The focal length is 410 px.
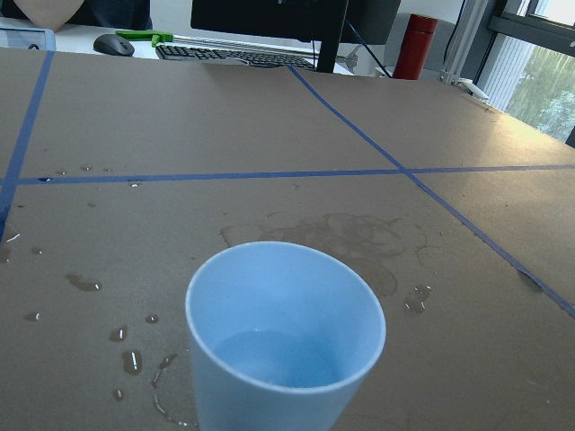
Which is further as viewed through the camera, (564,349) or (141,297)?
(564,349)

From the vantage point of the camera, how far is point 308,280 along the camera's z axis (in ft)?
0.64

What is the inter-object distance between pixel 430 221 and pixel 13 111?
0.46 m

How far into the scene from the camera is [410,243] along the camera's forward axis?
368 millimetres

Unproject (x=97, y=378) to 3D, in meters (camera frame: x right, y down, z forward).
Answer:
(-0.097, 0.084, 0.211)

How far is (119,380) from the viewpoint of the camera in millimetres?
212

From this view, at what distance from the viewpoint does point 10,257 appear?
27.0cm

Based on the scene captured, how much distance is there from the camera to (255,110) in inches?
22.82

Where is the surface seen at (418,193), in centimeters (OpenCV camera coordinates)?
(14.3, -2.2, 45.2)

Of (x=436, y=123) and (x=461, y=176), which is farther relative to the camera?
(x=436, y=123)

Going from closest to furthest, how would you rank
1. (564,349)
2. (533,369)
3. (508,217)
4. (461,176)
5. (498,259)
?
(533,369) → (564,349) → (498,259) → (508,217) → (461,176)

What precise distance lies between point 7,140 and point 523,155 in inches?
26.01

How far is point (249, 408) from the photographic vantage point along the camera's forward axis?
13.5 centimetres

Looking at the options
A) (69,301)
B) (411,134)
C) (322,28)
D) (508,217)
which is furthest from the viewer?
(322,28)

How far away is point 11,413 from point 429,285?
0.28 m

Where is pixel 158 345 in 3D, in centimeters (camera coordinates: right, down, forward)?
(-7.3, 7.4, 23.4)

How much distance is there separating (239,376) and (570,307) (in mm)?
317

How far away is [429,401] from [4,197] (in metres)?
0.34

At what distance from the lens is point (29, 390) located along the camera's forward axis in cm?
20.0

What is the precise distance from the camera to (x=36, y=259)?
10.76 inches

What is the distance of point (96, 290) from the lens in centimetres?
26.0

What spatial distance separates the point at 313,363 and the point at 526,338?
0.18 m

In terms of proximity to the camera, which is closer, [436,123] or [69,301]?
[69,301]
